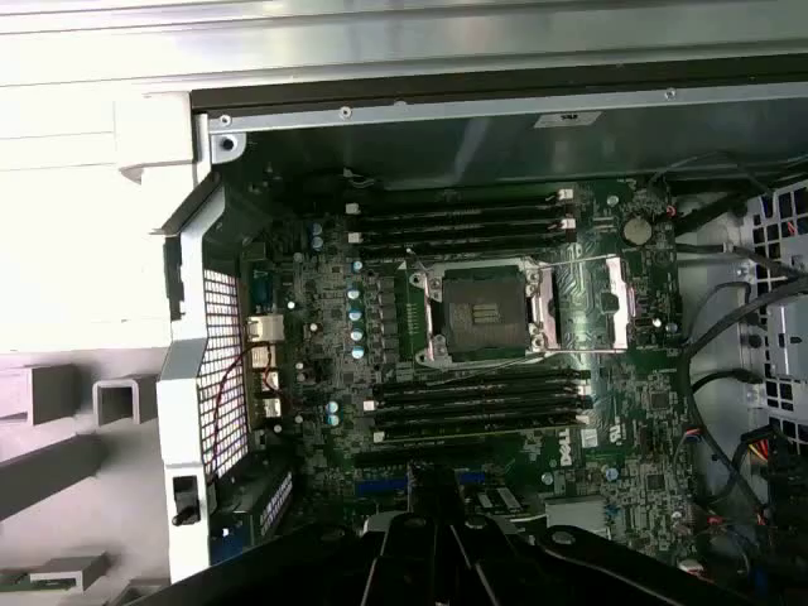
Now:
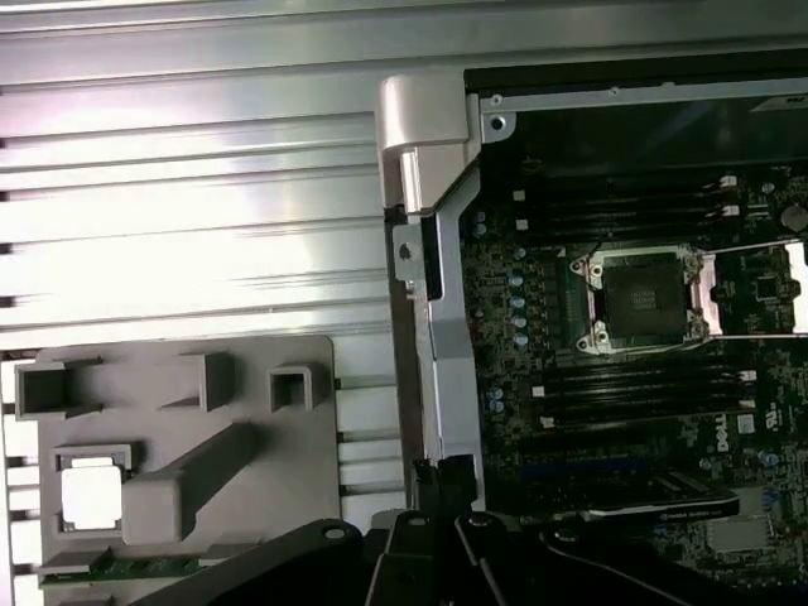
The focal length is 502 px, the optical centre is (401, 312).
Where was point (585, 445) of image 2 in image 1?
[424, 459]
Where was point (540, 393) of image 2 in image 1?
[371, 407]
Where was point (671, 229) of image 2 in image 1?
[513, 241]
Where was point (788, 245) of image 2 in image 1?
[608, 260]
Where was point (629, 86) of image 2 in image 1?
[361, 105]
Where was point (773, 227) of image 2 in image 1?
[617, 240]
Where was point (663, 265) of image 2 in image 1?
[505, 278]
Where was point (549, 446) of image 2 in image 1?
[389, 459]
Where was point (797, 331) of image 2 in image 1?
[615, 346]
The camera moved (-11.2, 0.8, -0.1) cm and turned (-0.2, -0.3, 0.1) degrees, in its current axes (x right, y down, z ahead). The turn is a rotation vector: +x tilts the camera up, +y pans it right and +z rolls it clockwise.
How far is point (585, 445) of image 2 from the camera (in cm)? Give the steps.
In image 1: (424, 459)
Lens distortion: small
Corrected for the turn = (424, 459) rotated by (0.2, 0.3, -0.1) degrees = (427, 457)
Parallax in x = 427 − 585 = -158 px
Pixels from centre = 427 − 401 = 26 px
Depth = (focal length × move right − pixels from centre × move ahead) / parallax = (502 × (-11.2) − 26 × (-0.1)) / (-158) = (-5622.4 − (-2.6)) / (-158) = -5619.8 / (-158) = 35.6 cm
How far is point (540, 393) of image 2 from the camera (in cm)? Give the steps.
In image 1: (371, 407)
Lens distortion: small
Corrected for the turn = (371, 407) rotated by (0.2, 0.3, -0.1) degrees = (374, 405)
Parallax in x = 374 − 540 = -166 px
Pixels from centre = 374 − 401 = -27 px
Depth = (focal length × move right − pixels from centre × move ahead) / parallax = (502 × (-11.2) − (-27) × (-0.1)) / (-166) = (-5622.4 − 2.7) / (-166) = -5625.1 / (-166) = 33.9 cm
